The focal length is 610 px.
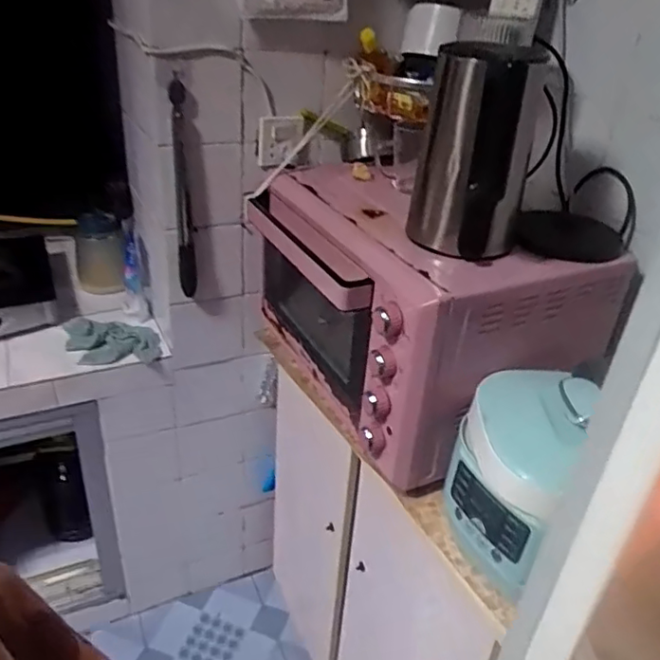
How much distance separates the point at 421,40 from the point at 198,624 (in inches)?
55.71

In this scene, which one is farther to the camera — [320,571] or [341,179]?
[320,571]

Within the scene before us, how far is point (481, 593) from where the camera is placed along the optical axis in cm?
75.7

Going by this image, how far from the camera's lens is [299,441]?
4.624 feet

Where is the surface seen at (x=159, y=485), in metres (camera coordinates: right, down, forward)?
(-0.401, 0.368, 1.447)

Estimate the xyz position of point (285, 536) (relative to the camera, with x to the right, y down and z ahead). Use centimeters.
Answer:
(-11.0, 51.4, 153.1)

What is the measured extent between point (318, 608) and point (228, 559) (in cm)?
26.6

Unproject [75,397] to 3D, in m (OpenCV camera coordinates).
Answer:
(-0.491, 0.131, 1.186)

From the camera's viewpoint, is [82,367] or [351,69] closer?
[351,69]

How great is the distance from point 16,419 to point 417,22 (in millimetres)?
1058

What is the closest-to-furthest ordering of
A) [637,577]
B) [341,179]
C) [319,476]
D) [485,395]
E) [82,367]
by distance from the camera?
[637,577], [485,395], [341,179], [82,367], [319,476]

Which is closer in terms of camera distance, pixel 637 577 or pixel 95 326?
pixel 637 577

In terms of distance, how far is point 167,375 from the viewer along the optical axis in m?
1.265

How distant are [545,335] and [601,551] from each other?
1.633 feet

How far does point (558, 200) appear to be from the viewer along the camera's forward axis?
1043 mm

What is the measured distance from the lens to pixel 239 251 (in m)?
1.239

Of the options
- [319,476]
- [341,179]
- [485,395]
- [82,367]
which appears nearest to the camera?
[485,395]

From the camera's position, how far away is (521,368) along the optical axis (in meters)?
0.813

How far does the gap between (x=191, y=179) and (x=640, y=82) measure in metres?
0.705

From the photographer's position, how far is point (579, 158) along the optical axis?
3.151 ft

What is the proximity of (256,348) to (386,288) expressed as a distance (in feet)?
1.804

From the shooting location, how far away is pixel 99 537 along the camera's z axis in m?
1.530

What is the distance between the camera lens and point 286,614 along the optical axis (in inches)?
61.88
